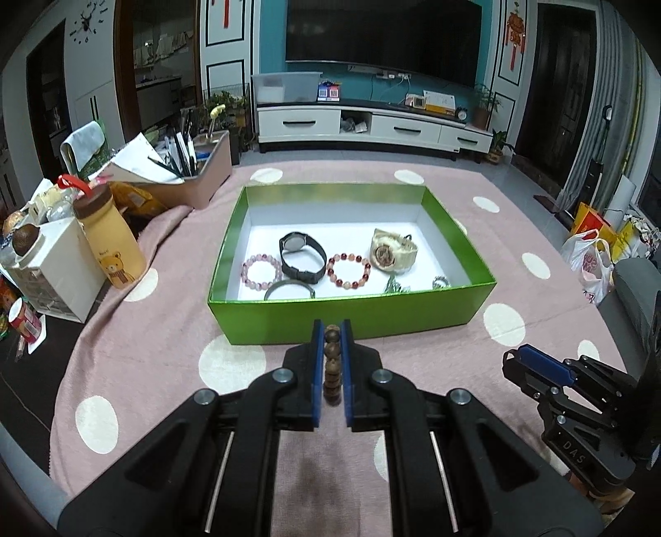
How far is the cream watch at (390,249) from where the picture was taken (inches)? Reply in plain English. From the viewpoint of this photo, the cream watch at (390,249) is 12.0 inches away.
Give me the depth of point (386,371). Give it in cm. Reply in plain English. Seen from the camera, point (386,371) lies at a depth of 8.1 centimeters.
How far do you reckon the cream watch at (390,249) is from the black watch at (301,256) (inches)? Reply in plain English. distance from the cream watch at (390,249) to the black watch at (301,256) is roughly 4.6 inches
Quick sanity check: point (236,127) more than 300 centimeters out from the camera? No.
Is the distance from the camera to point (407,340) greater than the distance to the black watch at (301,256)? No.
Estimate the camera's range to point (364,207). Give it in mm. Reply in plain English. Looking through the camera, point (364,207) is about 381 millimeters away.
